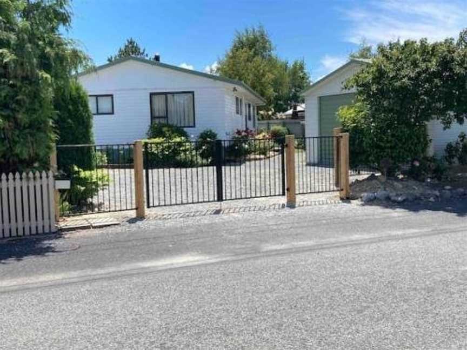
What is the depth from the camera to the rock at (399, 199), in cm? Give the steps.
Opposite edges: (389, 198), (407, 198)
Physical span across the view: about 37.3 cm
Apparent span = 407 - 389 = 18 px
Focal length: about 510 px
Distance from the camera = focal length * physical span / apparent span = 510 * 37.3 / 18 = 1056.8 cm
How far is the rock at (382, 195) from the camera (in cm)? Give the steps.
Opposite edges: (374, 195), (389, 195)
Physical span across the view: about 31.0 cm
Apparent span = 389 - 374 = 15 px
Distance from the camera = focal length * physical span / apparent span = 510 * 31.0 / 15 = 1054.0 cm
